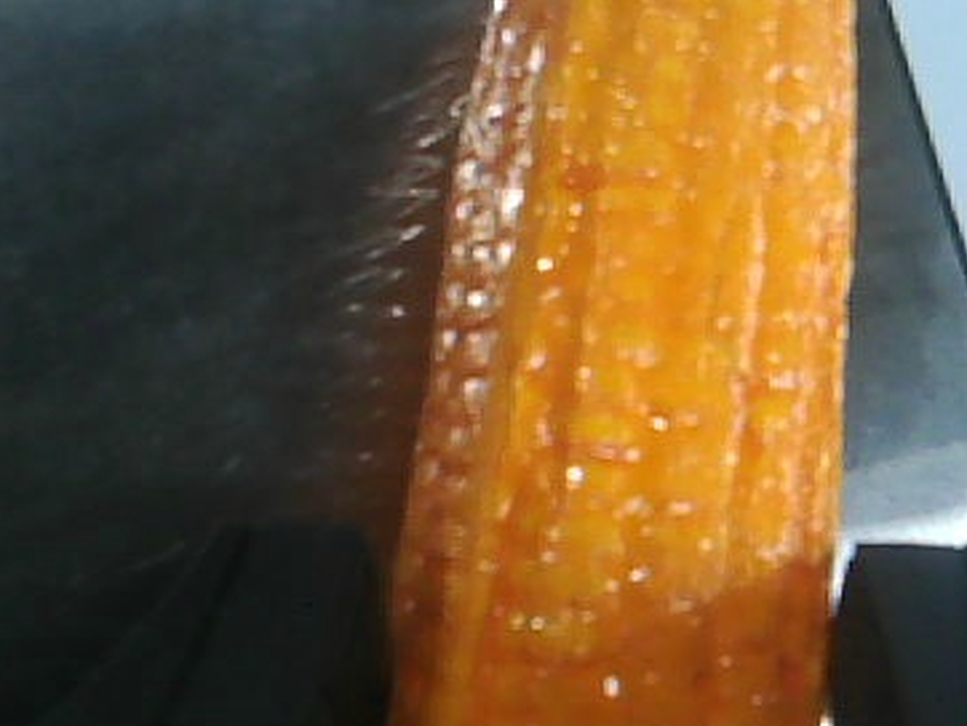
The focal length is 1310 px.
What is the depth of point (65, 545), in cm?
13.0
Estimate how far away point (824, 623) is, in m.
0.110
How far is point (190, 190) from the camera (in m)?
0.139
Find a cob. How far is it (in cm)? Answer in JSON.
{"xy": [613, 583], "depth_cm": 10.2}
